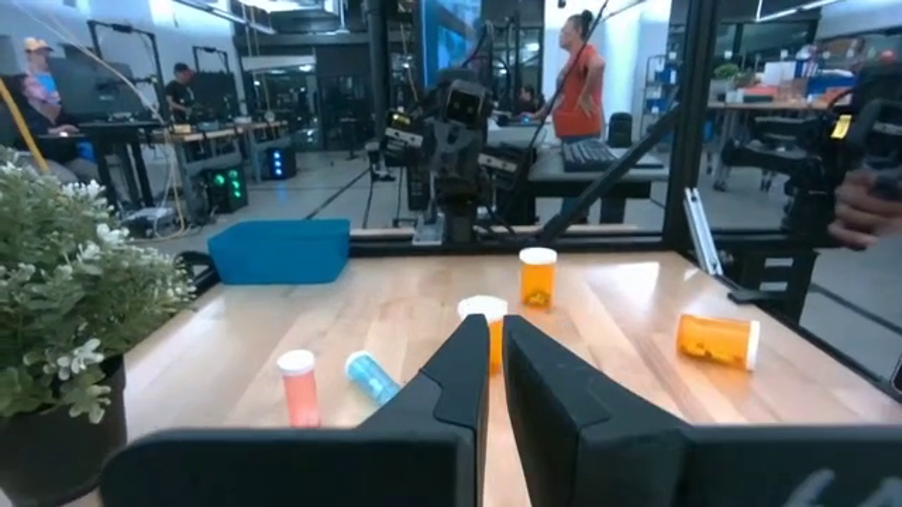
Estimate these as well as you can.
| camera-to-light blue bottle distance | 40cm |
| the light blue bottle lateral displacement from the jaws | left 9cm |
